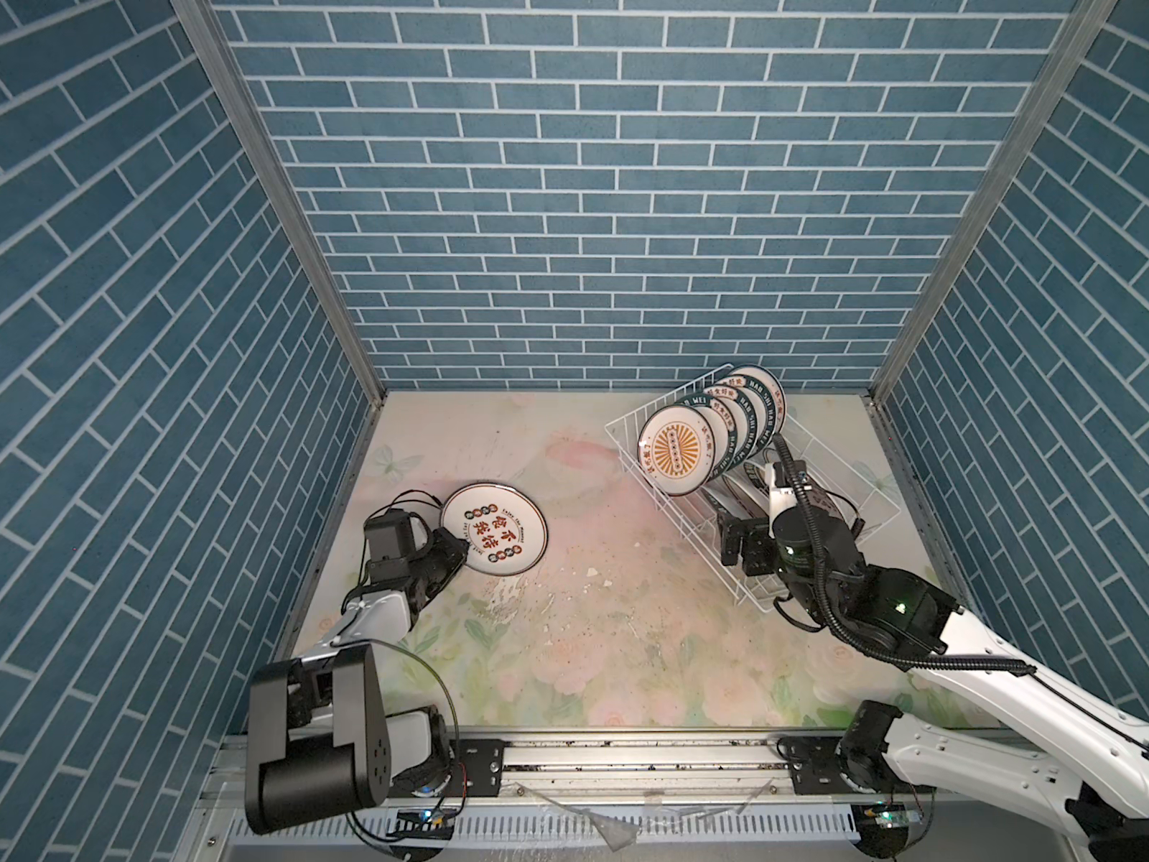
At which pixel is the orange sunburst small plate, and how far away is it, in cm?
(677, 447), 103.6 cm
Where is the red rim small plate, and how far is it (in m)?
(778, 392), 1.029 m
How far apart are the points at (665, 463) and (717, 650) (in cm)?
35.6
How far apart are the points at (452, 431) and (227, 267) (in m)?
0.504
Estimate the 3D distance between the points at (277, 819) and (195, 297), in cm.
65.7
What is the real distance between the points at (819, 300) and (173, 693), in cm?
123.7
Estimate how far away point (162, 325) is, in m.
0.668
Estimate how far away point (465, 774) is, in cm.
74.1
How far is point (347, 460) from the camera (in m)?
1.162
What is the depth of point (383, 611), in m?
0.586
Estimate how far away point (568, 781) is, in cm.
74.6
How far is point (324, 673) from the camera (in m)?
0.466
